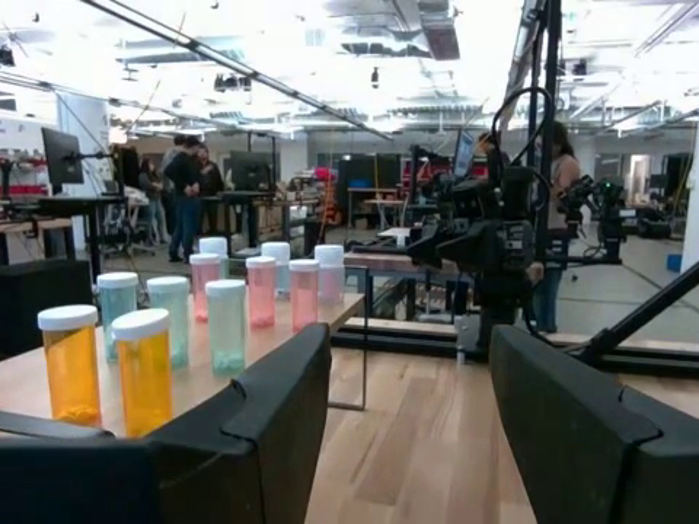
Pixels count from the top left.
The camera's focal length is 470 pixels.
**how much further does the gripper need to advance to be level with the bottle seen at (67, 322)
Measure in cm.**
11.6

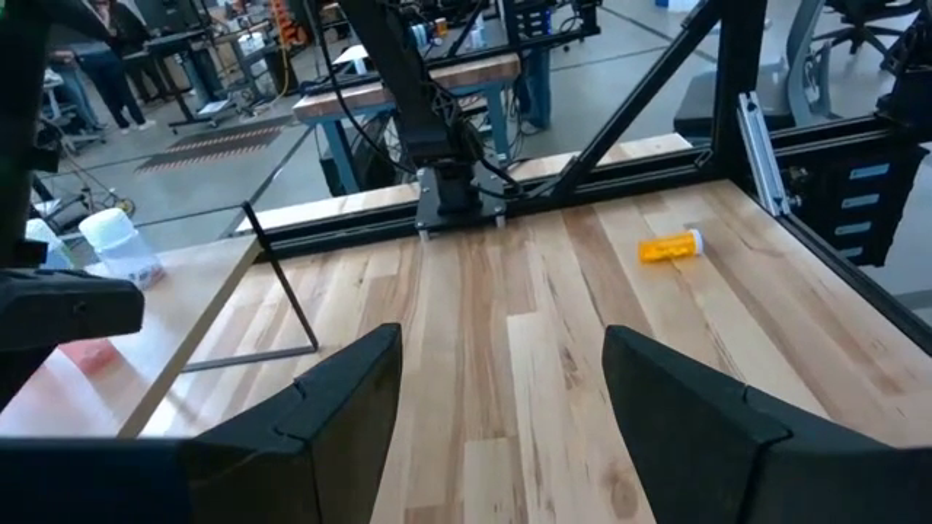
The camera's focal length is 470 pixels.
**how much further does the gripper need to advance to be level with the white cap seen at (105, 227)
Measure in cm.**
25.0

